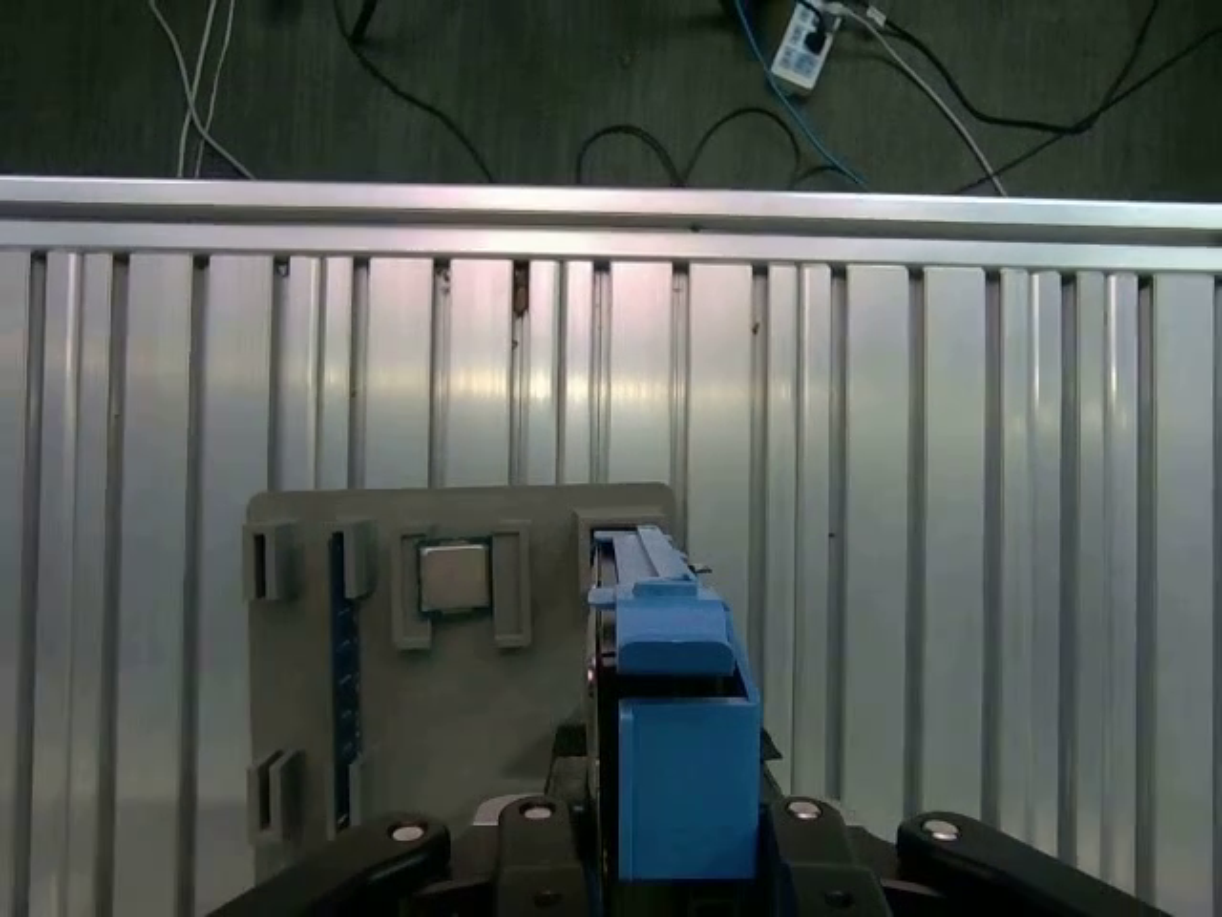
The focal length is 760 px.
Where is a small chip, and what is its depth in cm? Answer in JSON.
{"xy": [455, 575], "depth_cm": 35.6}
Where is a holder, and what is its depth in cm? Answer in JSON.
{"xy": [459, 765], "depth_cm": 36.4}
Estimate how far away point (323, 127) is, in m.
1.221
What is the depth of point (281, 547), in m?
0.353
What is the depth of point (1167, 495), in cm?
38.3
